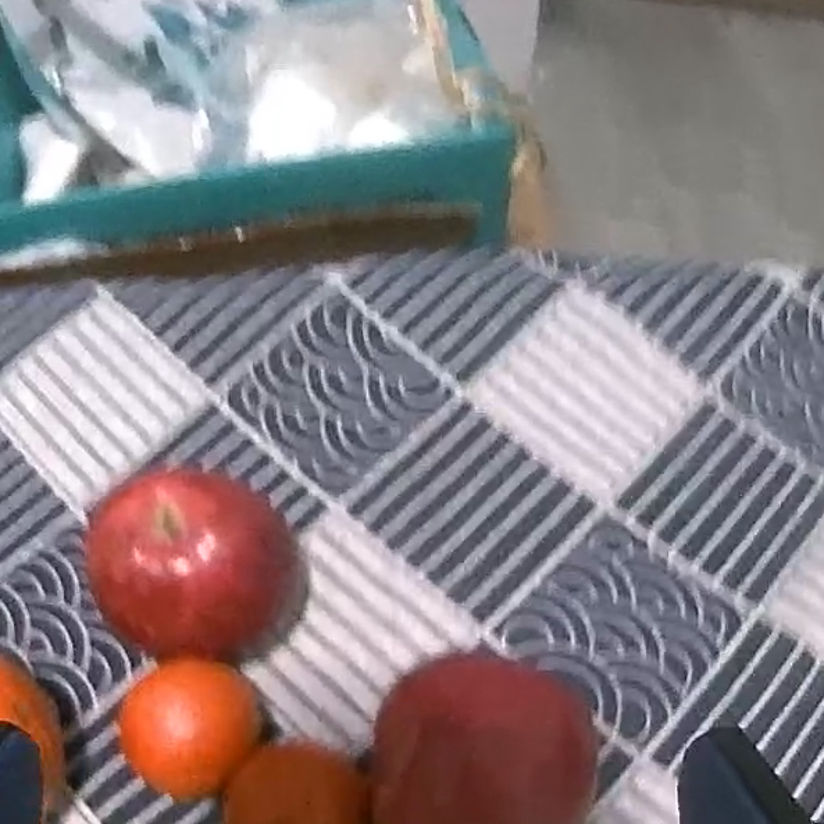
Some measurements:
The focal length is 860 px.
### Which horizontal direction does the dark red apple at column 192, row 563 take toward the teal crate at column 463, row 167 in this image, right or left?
Right.

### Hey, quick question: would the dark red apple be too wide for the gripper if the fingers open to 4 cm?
Yes.

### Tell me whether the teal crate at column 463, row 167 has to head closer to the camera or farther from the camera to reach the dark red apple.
Closer.

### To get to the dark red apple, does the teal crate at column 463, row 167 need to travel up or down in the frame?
Down.

